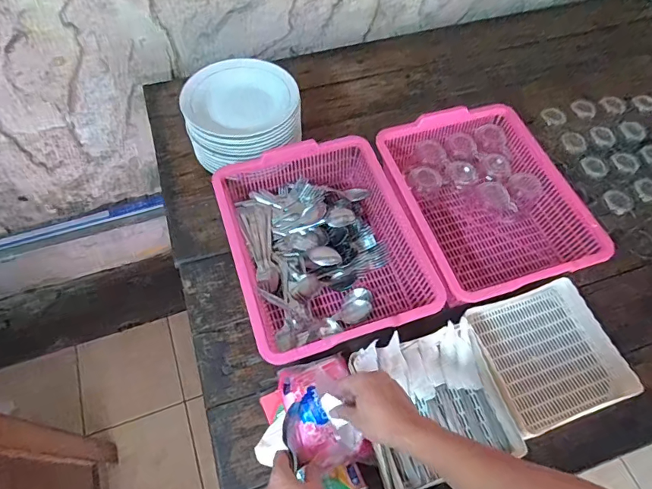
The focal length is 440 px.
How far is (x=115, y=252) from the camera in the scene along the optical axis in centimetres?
158.0

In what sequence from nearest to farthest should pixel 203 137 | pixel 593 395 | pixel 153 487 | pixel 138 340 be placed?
pixel 593 395 < pixel 203 137 < pixel 153 487 < pixel 138 340

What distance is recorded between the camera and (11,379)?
134.4cm

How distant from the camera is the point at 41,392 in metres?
1.347

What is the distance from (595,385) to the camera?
0.730 metres

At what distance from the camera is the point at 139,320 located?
150.6 cm

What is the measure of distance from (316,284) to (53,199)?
102.8 centimetres

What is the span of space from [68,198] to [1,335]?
0.572 m

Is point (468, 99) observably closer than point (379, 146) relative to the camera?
No

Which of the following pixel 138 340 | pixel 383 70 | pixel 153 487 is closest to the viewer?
pixel 383 70

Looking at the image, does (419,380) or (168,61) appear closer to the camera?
(419,380)

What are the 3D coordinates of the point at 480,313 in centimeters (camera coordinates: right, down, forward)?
(27.8, 12.4, 79.5)

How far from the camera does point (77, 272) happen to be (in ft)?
5.129

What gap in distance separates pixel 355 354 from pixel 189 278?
0.344m

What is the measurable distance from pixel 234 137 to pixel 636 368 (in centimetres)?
85.7

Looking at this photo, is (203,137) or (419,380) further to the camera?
(203,137)

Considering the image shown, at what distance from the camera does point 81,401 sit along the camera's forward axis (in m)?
1.363

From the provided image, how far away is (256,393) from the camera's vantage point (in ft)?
2.387

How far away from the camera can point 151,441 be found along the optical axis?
131.1 centimetres

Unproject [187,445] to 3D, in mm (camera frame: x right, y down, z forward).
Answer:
(-404, 587, 1292)

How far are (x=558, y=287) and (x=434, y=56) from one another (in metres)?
0.667

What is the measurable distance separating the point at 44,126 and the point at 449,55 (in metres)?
1.055

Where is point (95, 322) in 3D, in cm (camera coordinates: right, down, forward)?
(-76.7, 25.9, 146.9)
